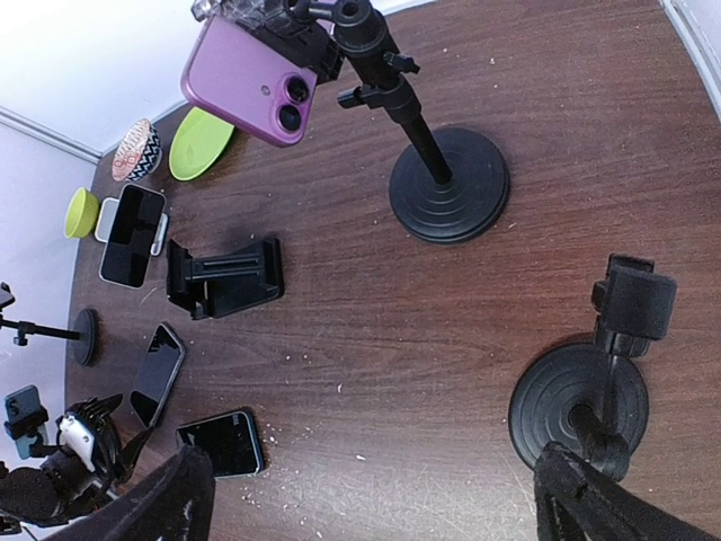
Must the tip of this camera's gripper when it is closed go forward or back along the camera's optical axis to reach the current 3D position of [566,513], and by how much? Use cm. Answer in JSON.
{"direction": "back", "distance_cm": 1.7}

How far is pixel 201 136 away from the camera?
0.532m

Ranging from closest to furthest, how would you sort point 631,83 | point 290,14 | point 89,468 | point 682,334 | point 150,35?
point 290,14, point 682,334, point 631,83, point 89,468, point 150,35

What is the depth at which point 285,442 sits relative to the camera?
14.15 inches

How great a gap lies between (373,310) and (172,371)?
0.297m

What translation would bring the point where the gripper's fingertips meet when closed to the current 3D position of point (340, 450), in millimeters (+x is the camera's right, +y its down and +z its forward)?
(-26, 116, 239)

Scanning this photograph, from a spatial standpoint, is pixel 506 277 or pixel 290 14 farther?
pixel 506 277

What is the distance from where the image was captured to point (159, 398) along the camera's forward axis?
45.2 centimetres

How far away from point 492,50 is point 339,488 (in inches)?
18.59

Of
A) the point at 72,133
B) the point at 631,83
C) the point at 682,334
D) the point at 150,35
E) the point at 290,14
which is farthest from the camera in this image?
the point at 72,133

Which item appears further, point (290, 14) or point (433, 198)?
point (433, 198)

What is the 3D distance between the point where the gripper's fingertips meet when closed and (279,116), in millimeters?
158

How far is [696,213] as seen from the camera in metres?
0.233

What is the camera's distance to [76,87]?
54.1 cm

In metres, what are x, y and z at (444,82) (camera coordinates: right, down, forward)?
(0.083, -0.196, 0.367)

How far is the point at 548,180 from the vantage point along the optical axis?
30.0 cm

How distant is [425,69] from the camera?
381 millimetres

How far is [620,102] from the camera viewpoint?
27.9cm

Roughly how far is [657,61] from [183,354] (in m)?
0.643

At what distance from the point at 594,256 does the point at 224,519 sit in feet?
1.593

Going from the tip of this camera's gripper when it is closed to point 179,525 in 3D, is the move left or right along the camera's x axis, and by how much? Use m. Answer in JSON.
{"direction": "left", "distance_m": 0.050}

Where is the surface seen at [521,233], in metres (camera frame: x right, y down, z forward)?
(0.130, -0.028, 0.303)

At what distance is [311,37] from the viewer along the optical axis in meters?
0.175

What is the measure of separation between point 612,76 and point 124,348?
2.454 ft

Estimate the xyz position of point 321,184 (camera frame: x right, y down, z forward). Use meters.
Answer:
(-0.048, -0.091, 0.407)

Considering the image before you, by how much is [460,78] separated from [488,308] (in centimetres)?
23.8
